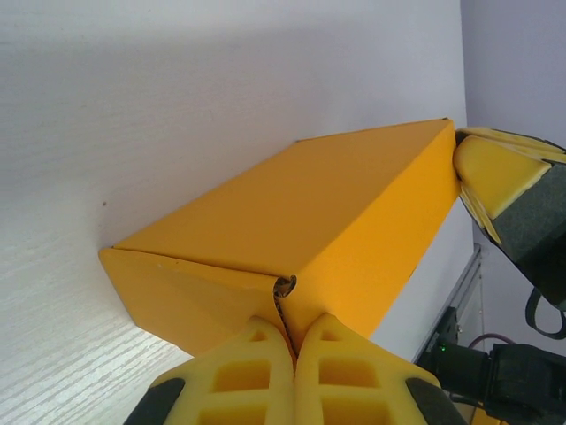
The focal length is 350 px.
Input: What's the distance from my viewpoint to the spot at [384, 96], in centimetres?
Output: 34.1 cm.
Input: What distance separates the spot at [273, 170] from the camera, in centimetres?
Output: 18.6 cm.
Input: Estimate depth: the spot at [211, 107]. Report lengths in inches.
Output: 7.2 in.
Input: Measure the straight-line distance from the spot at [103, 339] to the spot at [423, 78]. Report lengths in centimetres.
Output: 43.3 cm.
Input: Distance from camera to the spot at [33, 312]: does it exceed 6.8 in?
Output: No.
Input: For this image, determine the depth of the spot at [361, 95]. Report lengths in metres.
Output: 0.305 m.
